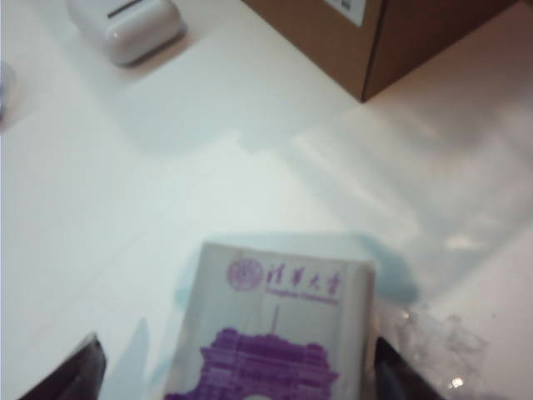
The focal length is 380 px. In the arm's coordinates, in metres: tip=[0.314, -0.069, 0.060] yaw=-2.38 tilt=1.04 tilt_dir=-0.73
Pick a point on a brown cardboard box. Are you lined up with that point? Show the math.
Brown cardboard box: at (391, 37)
Where the gripper would land, going straight down: (239, 354)
Offset right in the picture ≈ 0.053 m
Offset up in the picture ≈ 0.115 m
Picture right, in the arm's axes = (cos(yaw), sin(yaw)) = (cos(-2.38), sin(-2.38)) = (-0.724, -0.690)
Picture up, in the arm's axes = (-sin(yaw), cos(yaw)) = (0.690, -0.724)
Move = offset right × picture right + offset up × picture up = 0.053 × (-0.724, -0.690) + 0.115 × (0.690, -0.724) = (0.041, -0.120) m
Target = tip + move = (0.314, -0.069) + (0.041, -0.120) = (0.355, -0.189) m
Distance to move = √(0.041² + (-0.120)²) = 0.127 m
Lined up (within 0.02 m)? 0.127 ≥ 0.02, so no
